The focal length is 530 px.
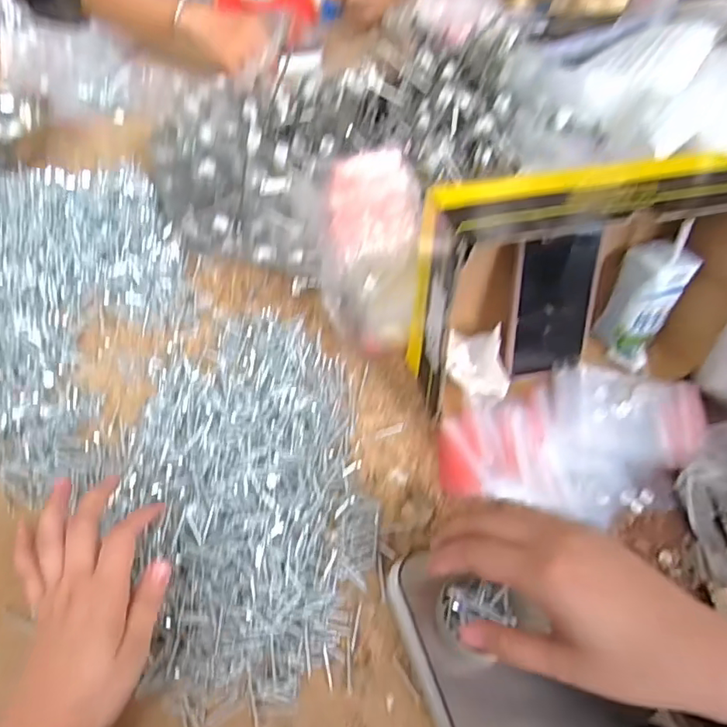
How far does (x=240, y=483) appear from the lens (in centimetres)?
42.9

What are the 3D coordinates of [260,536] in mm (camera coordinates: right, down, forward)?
(-83, 137, 403)

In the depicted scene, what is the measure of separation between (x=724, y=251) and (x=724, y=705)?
15.30 inches

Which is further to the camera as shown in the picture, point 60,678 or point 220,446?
point 220,446

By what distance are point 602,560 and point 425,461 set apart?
21.6cm

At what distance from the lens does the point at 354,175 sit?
21.25 inches

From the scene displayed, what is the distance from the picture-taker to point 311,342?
55.3cm

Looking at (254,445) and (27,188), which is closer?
(254,445)

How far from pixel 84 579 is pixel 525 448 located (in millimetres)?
362

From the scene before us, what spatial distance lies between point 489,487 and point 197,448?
0.835ft

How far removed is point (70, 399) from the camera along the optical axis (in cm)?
47.5

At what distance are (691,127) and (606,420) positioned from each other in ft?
1.55

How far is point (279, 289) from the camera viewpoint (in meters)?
0.60

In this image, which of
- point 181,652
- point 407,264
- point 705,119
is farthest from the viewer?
point 705,119

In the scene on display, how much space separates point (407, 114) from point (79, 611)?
61.8cm

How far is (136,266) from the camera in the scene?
1.891 ft

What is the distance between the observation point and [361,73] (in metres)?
0.70

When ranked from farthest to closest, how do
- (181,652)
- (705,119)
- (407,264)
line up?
(705,119) > (407,264) > (181,652)

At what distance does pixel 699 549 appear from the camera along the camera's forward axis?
0.45m

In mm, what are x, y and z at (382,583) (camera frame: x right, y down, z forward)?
(14, 174, 409)

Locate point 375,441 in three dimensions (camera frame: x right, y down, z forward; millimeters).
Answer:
(9, 74, 491)

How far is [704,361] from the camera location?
527mm
